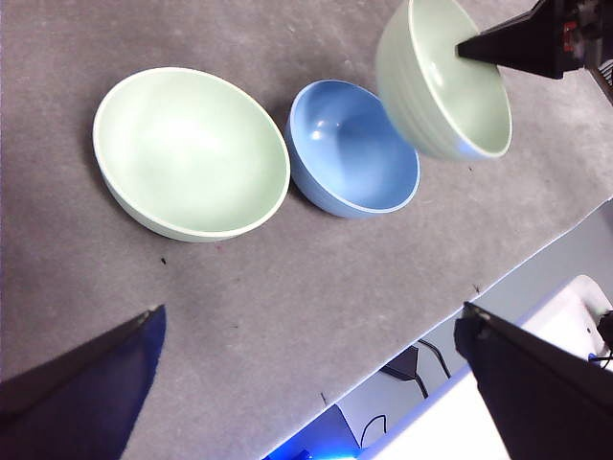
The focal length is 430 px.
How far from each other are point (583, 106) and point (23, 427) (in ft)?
3.068

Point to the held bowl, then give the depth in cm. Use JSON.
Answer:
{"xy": [441, 80], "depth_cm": 39.4}

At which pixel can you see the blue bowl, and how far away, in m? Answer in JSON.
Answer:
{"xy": [354, 148], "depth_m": 0.442}

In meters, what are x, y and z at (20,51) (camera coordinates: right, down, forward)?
(-0.225, -0.138, 0.333)

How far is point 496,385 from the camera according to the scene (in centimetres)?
10.7

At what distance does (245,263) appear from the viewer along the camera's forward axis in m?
0.352

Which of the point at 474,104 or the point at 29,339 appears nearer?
the point at 29,339

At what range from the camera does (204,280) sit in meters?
0.330

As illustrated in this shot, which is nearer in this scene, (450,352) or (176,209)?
(176,209)

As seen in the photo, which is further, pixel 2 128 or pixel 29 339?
pixel 2 128

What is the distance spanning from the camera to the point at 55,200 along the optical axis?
30.3 centimetres

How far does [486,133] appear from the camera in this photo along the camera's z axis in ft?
1.209

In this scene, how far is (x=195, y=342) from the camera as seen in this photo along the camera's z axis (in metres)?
0.308

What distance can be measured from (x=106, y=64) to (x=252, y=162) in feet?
0.482

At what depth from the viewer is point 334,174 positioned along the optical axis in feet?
1.394

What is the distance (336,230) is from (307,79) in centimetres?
17.8

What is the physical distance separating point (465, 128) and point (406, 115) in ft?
0.304

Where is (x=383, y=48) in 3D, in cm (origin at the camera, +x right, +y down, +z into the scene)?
(5.1, -13.4, 32.0)

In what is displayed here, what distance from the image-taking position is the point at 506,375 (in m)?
0.103
